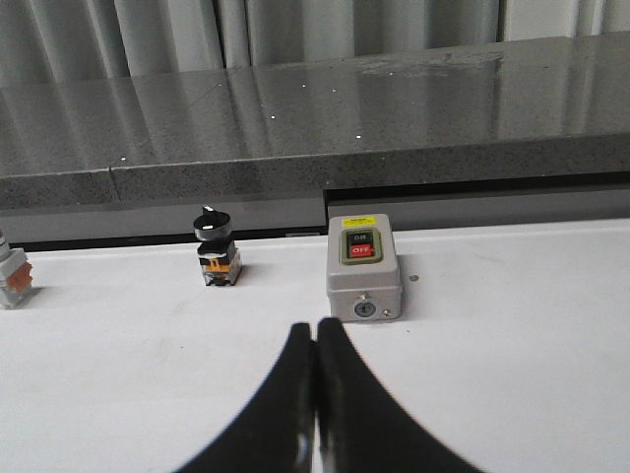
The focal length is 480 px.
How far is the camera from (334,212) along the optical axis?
1.706ft

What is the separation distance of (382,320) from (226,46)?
0.849 m

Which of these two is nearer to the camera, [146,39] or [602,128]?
[602,128]

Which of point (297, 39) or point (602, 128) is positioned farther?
point (297, 39)

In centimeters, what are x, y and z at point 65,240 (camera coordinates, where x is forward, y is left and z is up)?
(57.1, 29.8, -1.7)

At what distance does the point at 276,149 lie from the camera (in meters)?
0.514

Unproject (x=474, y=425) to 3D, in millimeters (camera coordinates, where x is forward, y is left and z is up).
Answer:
(294, -95, -120)

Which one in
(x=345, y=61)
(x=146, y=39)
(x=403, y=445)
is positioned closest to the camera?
(x=403, y=445)

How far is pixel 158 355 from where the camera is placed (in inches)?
15.18

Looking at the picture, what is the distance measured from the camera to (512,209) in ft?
1.635

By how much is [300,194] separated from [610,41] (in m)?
0.697

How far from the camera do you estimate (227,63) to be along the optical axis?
3.514 feet

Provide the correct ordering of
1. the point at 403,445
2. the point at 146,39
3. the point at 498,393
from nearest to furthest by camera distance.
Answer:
the point at 403,445 < the point at 498,393 < the point at 146,39

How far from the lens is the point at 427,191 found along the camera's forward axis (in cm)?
50.6

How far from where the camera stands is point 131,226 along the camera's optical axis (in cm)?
55.4

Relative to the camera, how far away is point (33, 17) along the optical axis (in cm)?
107.9

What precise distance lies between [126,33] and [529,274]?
97.5 centimetres

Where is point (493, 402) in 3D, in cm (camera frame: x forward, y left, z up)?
(30.7, -11.1, -11.1)

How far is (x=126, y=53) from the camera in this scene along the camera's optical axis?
41.94 inches

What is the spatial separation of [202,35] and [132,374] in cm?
84.7

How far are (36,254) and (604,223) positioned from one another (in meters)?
0.624

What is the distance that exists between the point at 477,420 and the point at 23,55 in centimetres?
124.5
